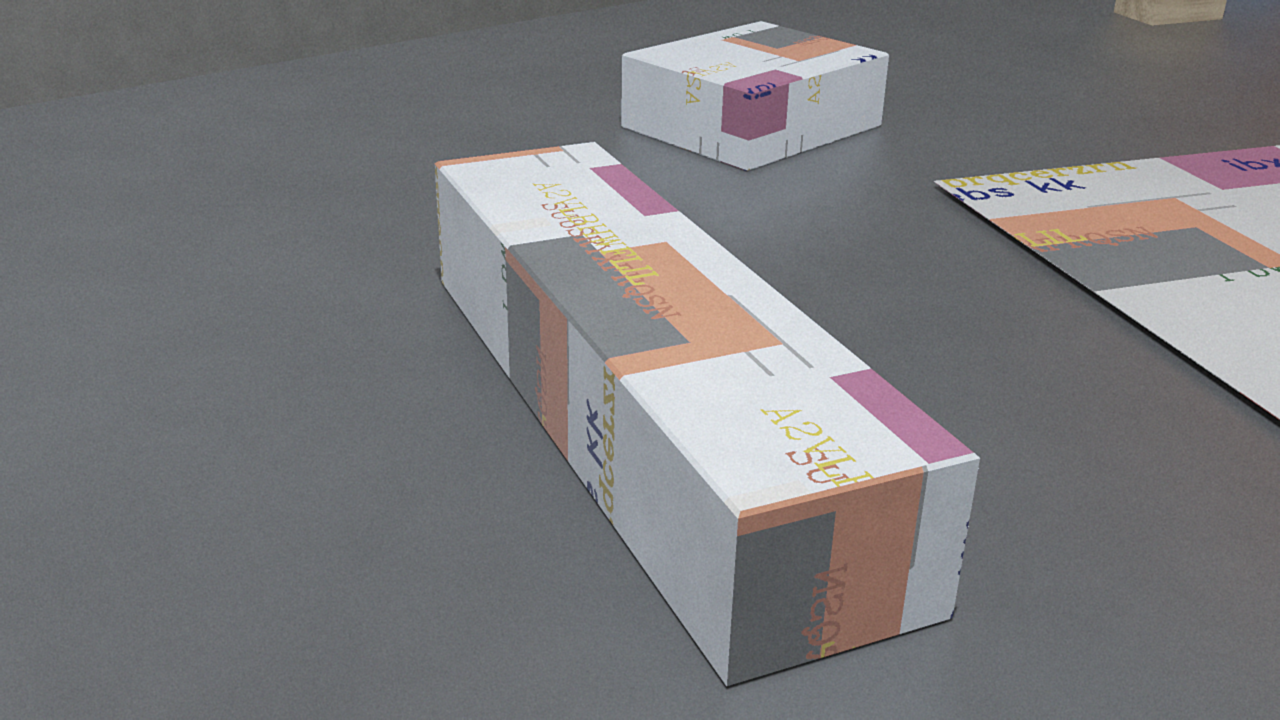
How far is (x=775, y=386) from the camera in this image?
0.790 feet

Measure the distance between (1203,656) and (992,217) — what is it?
205mm

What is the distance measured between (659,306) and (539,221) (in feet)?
0.18

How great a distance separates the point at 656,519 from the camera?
9.39 inches

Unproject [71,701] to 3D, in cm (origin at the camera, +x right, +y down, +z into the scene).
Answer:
(-9.6, 5.8, 21.6)

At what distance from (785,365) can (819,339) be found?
14 mm

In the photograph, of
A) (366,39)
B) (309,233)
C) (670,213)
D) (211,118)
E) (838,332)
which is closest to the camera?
(670,213)

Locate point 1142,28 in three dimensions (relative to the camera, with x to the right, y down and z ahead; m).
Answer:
(0.254, -0.167, 0.646)

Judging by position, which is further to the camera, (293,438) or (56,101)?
(56,101)

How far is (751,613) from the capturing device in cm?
21.6

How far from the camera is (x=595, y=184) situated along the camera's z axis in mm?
333

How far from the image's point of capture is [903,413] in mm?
233

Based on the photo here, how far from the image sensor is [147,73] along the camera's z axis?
224.9cm

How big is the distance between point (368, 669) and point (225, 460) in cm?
7.9

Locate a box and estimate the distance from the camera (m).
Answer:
(753, 93), 0.437 m

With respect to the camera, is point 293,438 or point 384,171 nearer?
point 293,438

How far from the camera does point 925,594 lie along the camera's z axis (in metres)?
0.23

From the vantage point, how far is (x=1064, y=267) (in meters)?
0.38
